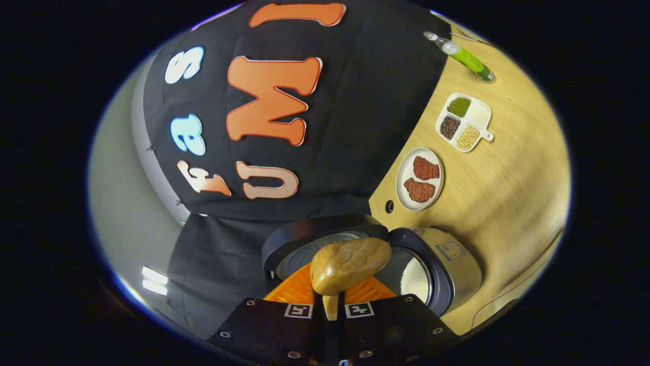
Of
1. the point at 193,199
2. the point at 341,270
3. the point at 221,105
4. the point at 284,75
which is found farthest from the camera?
the point at 193,199

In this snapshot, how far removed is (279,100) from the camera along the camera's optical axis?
0.435m

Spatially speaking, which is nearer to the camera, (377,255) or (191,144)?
(377,255)

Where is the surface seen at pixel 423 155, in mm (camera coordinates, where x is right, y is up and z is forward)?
(306, 112, 438)

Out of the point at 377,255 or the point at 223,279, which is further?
the point at 223,279

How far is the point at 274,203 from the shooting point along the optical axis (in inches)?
33.35

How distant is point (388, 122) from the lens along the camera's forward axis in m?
0.510

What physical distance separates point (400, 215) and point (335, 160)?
0.354 metres

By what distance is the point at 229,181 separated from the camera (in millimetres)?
702

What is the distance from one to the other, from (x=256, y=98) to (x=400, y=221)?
0.706 meters

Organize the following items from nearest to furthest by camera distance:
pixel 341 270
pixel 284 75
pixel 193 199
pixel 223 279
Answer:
1. pixel 341 270
2. pixel 284 75
3. pixel 223 279
4. pixel 193 199

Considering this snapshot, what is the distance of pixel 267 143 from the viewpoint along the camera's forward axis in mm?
562

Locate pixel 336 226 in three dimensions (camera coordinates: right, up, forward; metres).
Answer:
(0.014, -0.061, 0.212)

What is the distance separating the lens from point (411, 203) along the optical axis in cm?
47.6

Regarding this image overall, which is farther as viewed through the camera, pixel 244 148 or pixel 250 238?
pixel 250 238

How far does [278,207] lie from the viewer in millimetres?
859

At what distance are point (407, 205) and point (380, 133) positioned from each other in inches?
12.14

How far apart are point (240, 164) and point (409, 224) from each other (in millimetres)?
717

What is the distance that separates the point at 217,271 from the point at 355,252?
1116 millimetres

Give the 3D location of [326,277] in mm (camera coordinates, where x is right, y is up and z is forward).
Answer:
(0, -58, 78)

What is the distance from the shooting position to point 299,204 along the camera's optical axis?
861 mm

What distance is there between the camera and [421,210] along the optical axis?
447mm

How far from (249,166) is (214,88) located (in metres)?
0.414
